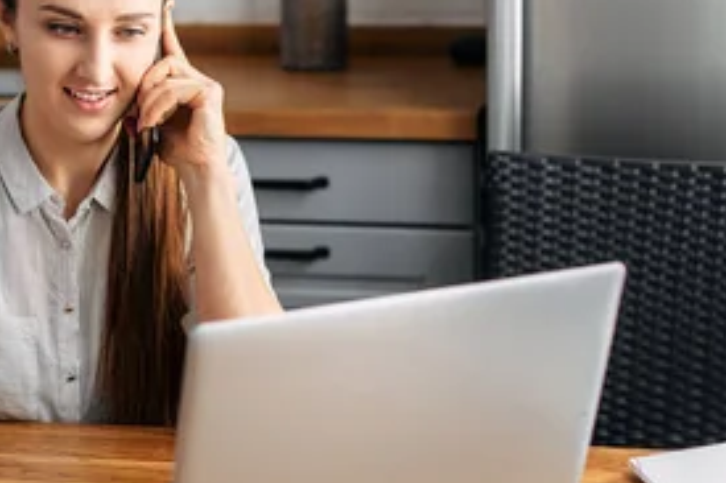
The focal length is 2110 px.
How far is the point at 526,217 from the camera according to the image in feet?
8.94

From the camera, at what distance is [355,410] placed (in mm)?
1494

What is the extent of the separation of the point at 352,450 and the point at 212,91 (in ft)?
2.38

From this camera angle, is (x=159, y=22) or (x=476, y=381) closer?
(x=476, y=381)

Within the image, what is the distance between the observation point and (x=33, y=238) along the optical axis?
86.3 inches

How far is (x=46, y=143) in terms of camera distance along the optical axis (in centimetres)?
219

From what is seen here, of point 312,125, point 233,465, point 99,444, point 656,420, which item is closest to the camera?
point 233,465

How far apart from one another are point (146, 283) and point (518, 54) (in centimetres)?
99

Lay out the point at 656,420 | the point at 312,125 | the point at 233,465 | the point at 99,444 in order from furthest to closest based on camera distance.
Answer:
the point at 312,125, the point at 656,420, the point at 99,444, the point at 233,465

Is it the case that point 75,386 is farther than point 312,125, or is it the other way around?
point 312,125

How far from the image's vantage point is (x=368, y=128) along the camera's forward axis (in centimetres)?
314

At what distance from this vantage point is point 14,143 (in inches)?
86.5

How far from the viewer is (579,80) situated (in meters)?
3.00

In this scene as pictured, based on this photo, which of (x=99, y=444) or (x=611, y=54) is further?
(x=611, y=54)

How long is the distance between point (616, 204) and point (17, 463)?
1.04m

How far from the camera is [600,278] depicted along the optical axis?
1.56 m

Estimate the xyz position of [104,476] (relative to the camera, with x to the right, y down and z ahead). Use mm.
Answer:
(-227, 206, 1847)

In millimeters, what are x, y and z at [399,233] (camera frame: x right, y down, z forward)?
(55, -12, 3188)

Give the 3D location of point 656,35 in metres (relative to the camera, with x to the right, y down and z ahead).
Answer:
(0.40, -0.28, 2.94)

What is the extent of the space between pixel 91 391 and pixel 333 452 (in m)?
0.75

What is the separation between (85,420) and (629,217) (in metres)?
0.81

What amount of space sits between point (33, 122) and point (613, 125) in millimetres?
1061

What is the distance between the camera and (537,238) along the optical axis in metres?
2.72
